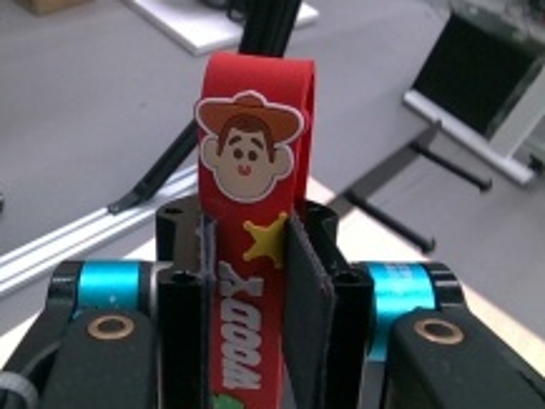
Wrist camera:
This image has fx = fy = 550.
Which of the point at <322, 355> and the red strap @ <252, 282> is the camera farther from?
The farther one is the red strap @ <252, 282>.
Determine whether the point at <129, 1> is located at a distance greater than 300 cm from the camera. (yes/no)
no
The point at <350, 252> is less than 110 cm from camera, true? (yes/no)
yes
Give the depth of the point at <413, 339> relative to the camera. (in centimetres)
Its depth is about 7.3 cm.
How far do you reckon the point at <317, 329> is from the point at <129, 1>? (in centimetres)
approx 222.3 cm
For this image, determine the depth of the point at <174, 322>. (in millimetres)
Looks like 79 mm.
